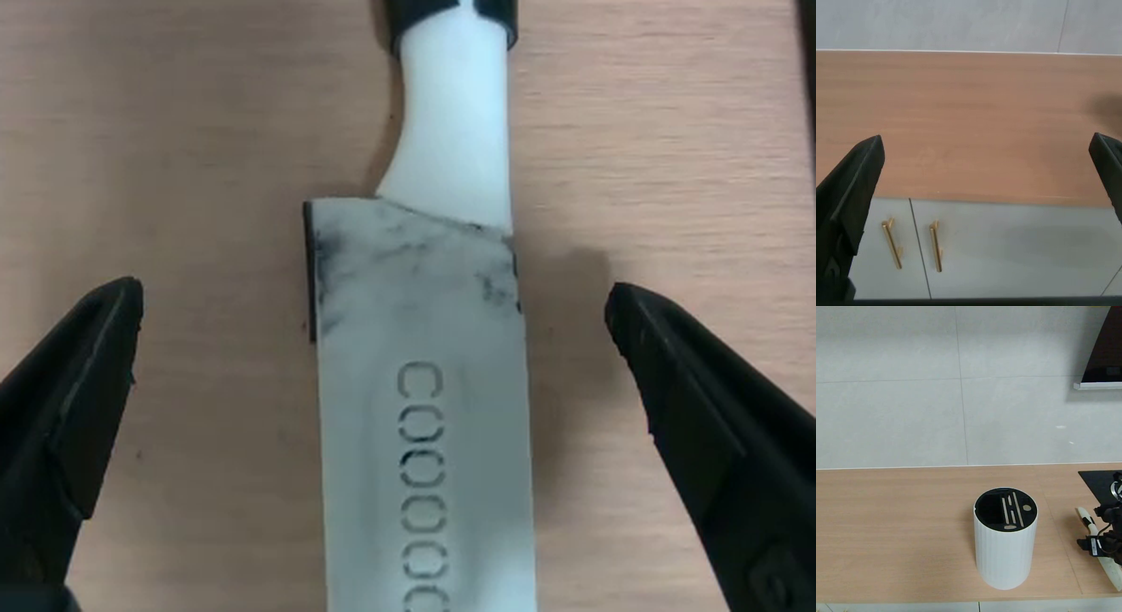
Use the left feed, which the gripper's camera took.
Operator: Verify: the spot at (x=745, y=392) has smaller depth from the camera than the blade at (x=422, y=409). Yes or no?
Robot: Yes
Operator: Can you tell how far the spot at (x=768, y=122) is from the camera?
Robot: 17.2 centimetres
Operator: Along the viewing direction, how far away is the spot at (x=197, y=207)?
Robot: 15.2 centimetres
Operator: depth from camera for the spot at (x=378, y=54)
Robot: 16.3 centimetres
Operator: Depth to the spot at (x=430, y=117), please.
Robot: 14.5 centimetres
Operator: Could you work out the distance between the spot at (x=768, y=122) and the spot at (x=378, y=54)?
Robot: 10.3 centimetres
